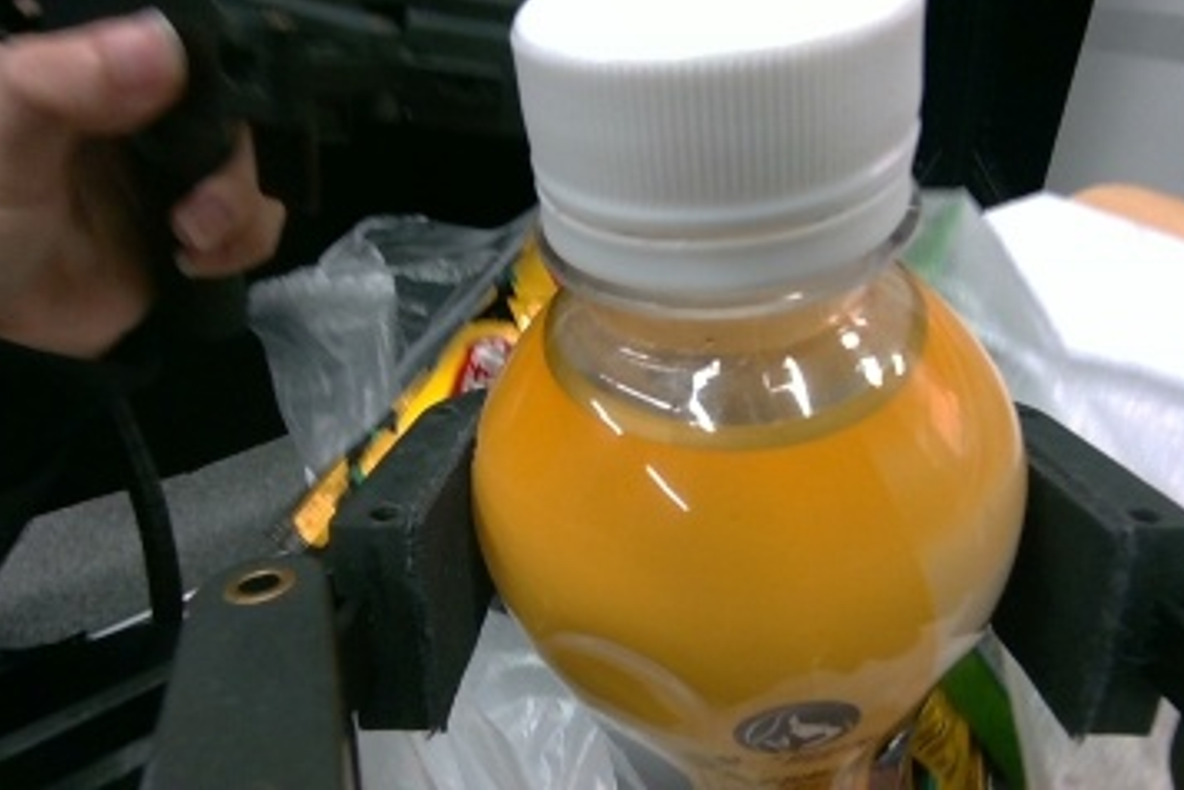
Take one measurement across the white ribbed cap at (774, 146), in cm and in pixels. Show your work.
True span ≈ 3.1 cm
Opposite edges: (532, 146), (913, 146)
Apparent span = 913 − 532 = 381 px
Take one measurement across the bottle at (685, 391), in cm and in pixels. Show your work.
True span ≈ 5.5 cm
Opposite edges: (492, 391), (1003, 391)
Apparent span = 1003 − 492 = 511 px
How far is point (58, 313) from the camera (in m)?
0.199
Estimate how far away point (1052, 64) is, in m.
1.213
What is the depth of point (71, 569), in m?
1.204
